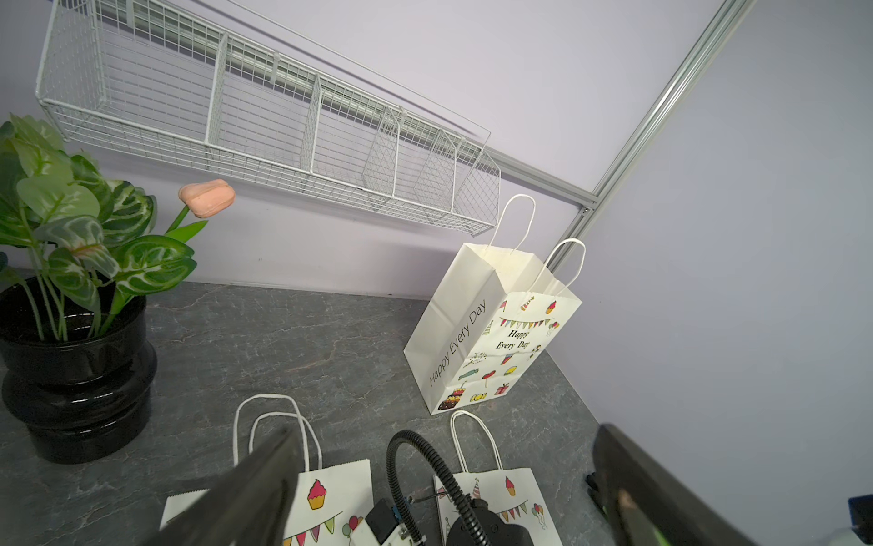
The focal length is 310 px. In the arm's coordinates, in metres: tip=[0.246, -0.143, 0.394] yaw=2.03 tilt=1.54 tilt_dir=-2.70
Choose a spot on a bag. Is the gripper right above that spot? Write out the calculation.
Bag: at (334, 492)
Spot straight below the gripper: below the image
Offset right in the image ≈ 0.018 m
Offset up in the image ≈ 0.144 m
Image right, in the arm's axes = (cos(yaw), sin(yaw)) = (cos(2.03), sin(2.03)) = (-0.443, 0.896)
Image up, in the arm's axes = (-sin(yaw), cos(yaw)) = (-0.896, -0.443)
Move = offset right × image right + offset up × image up = 0.018 × (-0.443, 0.896) + 0.144 × (-0.896, -0.443) = (-0.137, -0.048) m
Goal = tip + move = (0.246, -0.143) + (-0.137, -0.048) = (0.109, -0.191) m
Length of the move = √((-0.137)² + (-0.048)²) = 0.145 m
Lined up (within 0.02 m)? 0.145 ≥ 0.02, so no
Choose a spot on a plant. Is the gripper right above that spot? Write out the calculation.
Plant: at (80, 219)
Spot straight below the gripper: below the image
Offset right in the image ≈ -0.238 m
Offset up in the image ≈ 0.150 m
Image right, in the arm's axes = (cos(yaw), sin(yaw)) = (cos(2.03), sin(2.03)) = (-0.443, 0.896)
Image up, in the arm's axes = (-sin(yaw), cos(yaw)) = (-0.896, -0.443)
Move = offset right × image right + offset up × image up = -0.238 × (-0.443, 0.896) + 0.150 × (-0.896, -0.443) = (-0.029, -0.280) m
Goal = tip + move = (0.246, -0.143) + (-0.029, -0.280) = (0.217, -0.423) m
Length of the move = √((-0.029)² + (-0.280)²) = 0.281 m
Lined up (within 0.02 m)? 0.281 ≥ 0.02, so no
